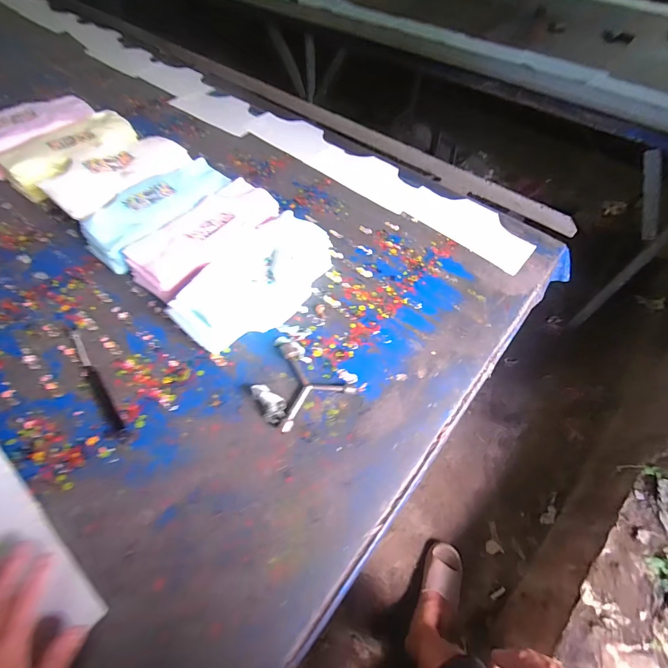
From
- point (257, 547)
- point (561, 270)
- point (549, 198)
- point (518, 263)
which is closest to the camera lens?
point (257, 547)

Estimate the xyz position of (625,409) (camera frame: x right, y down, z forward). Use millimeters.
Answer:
(1172, 303, 1403)

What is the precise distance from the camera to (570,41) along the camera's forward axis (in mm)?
1380

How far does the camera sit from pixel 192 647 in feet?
1.286

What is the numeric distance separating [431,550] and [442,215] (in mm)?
1106

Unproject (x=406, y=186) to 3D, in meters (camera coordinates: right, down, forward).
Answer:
(0.176, -0.357, 0.845)

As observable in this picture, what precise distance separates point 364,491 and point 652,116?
1.377m

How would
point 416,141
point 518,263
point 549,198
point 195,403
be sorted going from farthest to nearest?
point 416,141 → point 549,198 → point 518,263 → point 195,403

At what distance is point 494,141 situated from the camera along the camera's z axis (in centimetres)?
233.9

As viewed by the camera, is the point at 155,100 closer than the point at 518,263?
No

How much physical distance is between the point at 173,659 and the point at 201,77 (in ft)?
4.584

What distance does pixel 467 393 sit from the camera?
0.588 metres

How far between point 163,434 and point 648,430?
1.622m

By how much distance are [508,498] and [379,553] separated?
529mm

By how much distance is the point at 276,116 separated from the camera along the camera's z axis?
1012 millimetres

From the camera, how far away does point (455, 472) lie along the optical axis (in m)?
1.343

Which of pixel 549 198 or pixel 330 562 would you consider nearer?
pixel 330 562

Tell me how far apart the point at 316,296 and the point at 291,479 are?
1.076 ft

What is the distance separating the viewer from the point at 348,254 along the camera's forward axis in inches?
28.48

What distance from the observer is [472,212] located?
0.808 m

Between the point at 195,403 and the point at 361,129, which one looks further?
the point at 361,129

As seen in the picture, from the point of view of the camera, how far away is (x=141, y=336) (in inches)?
23.73

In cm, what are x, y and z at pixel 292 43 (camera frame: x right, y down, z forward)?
(-18.8, -132.6, 159.5)
